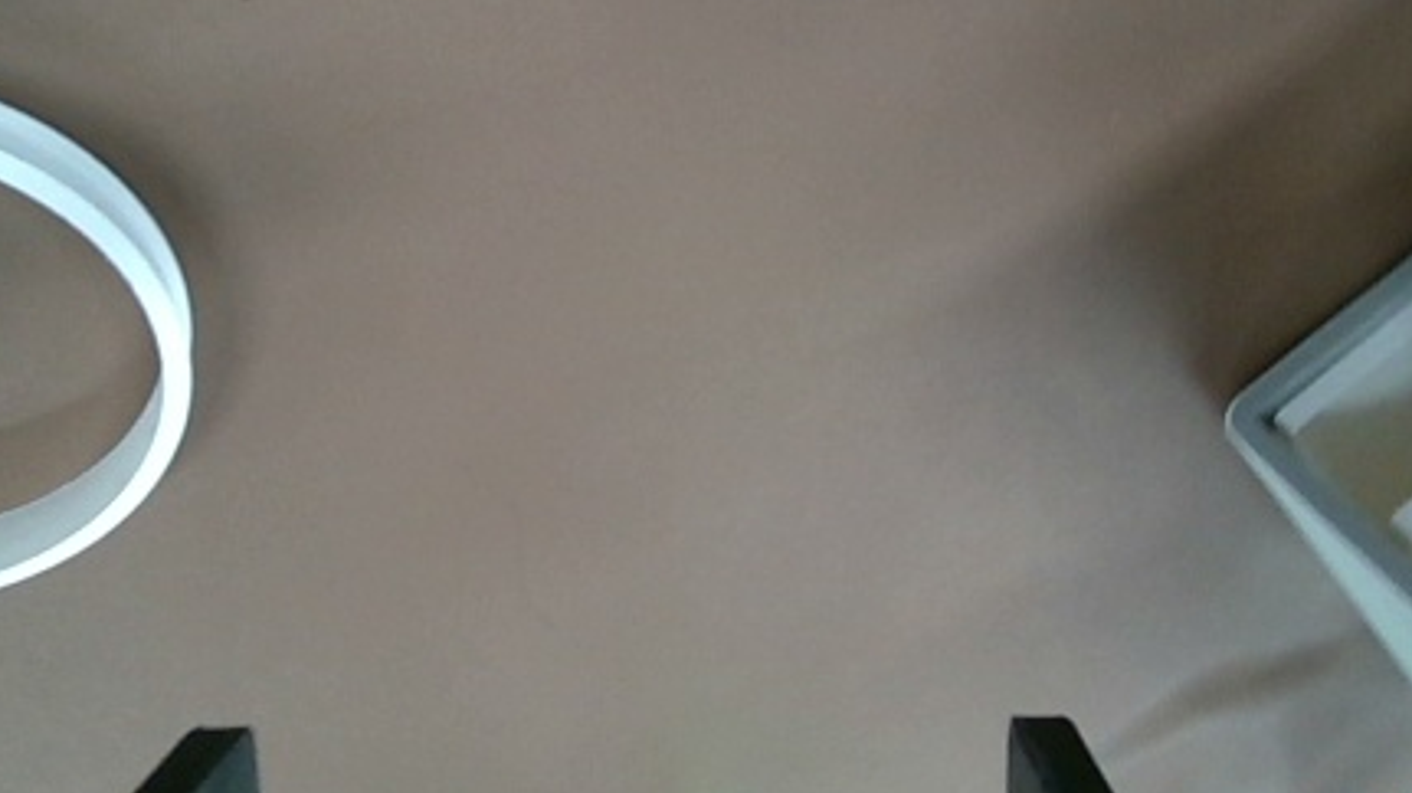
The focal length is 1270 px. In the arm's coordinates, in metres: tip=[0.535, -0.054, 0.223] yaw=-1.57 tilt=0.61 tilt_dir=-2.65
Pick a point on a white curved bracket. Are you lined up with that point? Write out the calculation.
White curved bracket: at (168, 329)
Going straight down, the gripper lands at: (412, 39)
Offset right in the picture ≈ -0.079 m
Offset up in the picture ≈ -0.067 m
Picture right, in the arm's axes = (cos(yaw), sin(yaw)) = (cos(-1.57), sin(-1.57)) = (0.001, -1.000)
Picture up, in the arm's axes = (-sin(yaw), cos(yaw)) = (1.000, 0.001)
Move = offset right · picture right + offset up · picture up = -0.079 · (0.001, -1.000) + (-0.067) · (1.000, 0.001) = (-0.067, 0.079) m
New position = tip + move = (0.535, -0.054) + (-0.067, 0.079) = (0.468, 0.025) m
Distance to move = √((-0.067)² + 0.079²) = 0.104 m
Lined up (within 0.02 m)? 0.104 ≥ 0.02, so no
